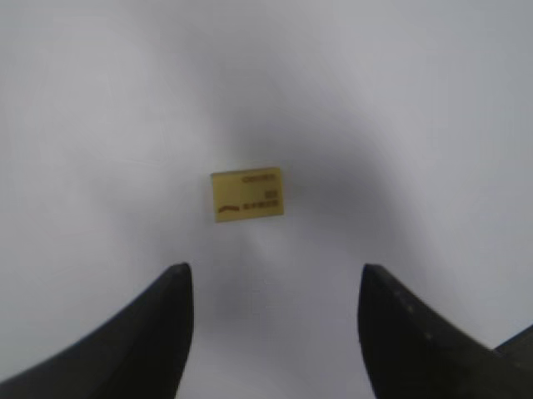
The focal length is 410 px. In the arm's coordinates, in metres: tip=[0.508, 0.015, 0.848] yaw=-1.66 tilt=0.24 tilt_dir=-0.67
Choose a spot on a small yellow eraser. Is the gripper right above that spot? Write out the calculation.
Small yellow eraser: at (245, 194)
Where the gripper would land: (251, 230)
Gap right in the image ≈ -0.004 m
Gap up in the image ≈ 0.020 m
Image right, in the arm's axes = (cos(yaw), sin(yaw)) = (cos(-1.66), sin(-1.66)) = (-0.089, -0.996)
Image up, in the arm's axes = (-sin(yaw), cos(yaw)) = (0.996, -0.089)
Move = gap right · image right + gap up · image up = -0.004 · (-0.089, -0.996) + 0.020 · (0.996, -0.089) = (0.020, 0.002) m
Goal = tip + move = (0.508, 0.015) + (0.020, 0.002) = (0.528, 0.017) m
Length of the move = √(0.020² + 0.002²) = 0.02010 m
Lined up (within 0.02 m)? 0.02010 ≥ 0.02, so no
